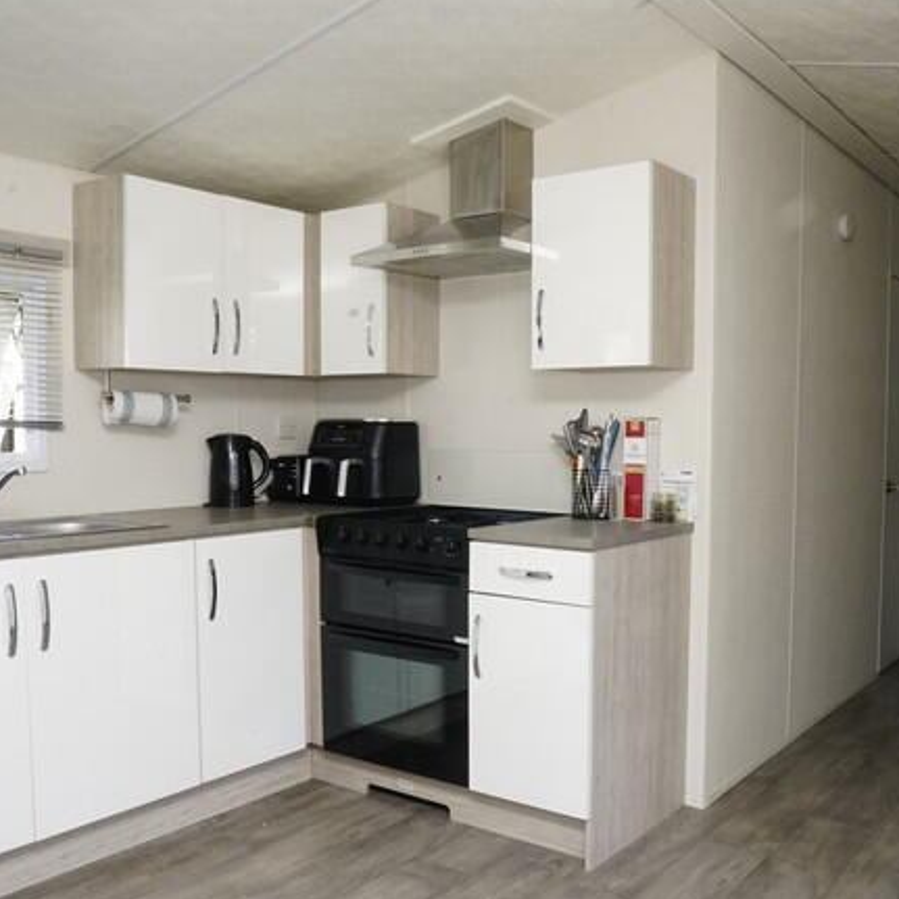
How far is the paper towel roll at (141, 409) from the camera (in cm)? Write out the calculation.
Endpoints: (100, 408), (180, 411)
True size ≈ 26.8 cm
Size in pixels = √((180 − 100)² + (411 − 408)²) = 80 px
Focal length ≈ 950 px
Distance from the camera = focal length × true size ÷ size in pixels = 950 × 26.8 ÷ 80 = 318.2 cm
